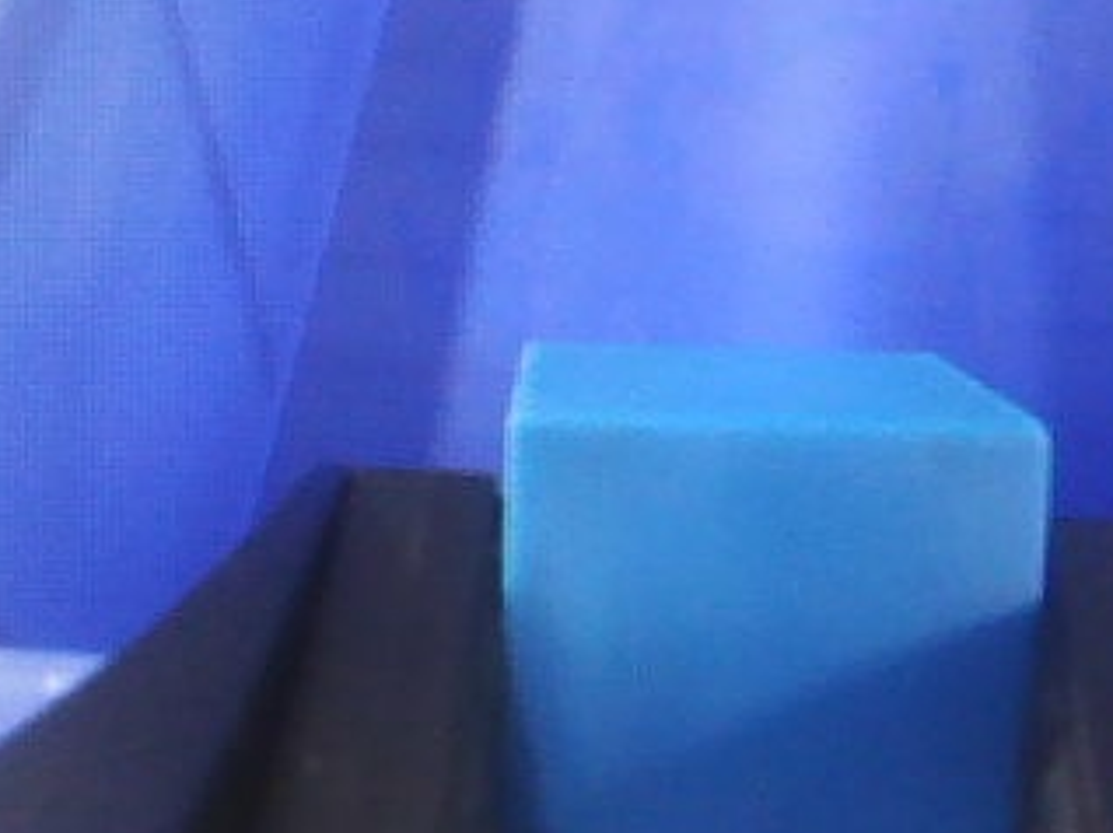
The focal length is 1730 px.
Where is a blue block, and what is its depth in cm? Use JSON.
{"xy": [775, 554], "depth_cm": 10.0}
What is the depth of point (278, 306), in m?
0.348
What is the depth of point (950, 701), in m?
0.103
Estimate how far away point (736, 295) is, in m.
0.389
